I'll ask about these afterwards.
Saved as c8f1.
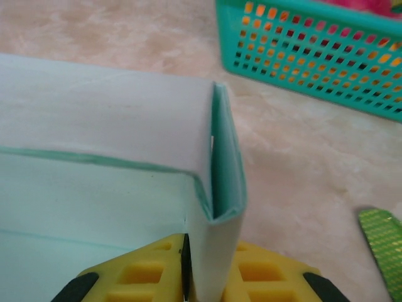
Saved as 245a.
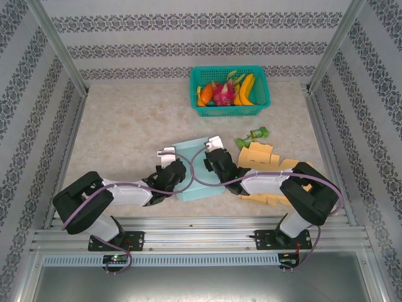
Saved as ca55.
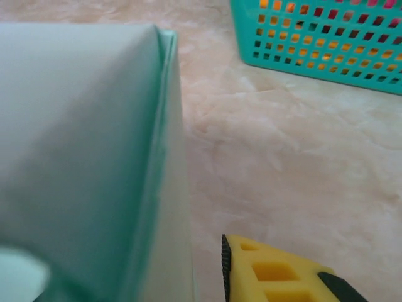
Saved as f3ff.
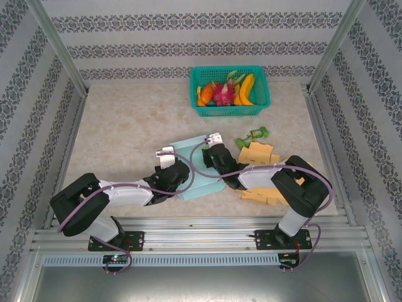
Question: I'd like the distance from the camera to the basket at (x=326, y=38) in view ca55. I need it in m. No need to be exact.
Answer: It's roughly 0.20 metres from the lens.

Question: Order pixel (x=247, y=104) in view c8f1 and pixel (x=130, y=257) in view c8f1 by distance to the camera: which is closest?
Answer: Closer: pixel (x=130, y=257) in view c8f1

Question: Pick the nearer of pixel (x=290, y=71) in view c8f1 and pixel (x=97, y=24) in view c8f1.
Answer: It's pixel (x=290, y=71) in view c8f1.

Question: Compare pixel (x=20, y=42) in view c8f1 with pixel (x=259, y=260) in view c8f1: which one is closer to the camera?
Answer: It looks like pixel (x=259, y=260) in view c8f1 is nearer.

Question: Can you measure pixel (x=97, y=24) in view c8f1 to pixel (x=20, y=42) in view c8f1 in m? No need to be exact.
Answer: Looks like 0.10 metres.

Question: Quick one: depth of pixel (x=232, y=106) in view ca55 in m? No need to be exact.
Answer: 0.23 metres, roughly.

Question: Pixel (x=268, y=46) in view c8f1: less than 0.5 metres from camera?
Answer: yes

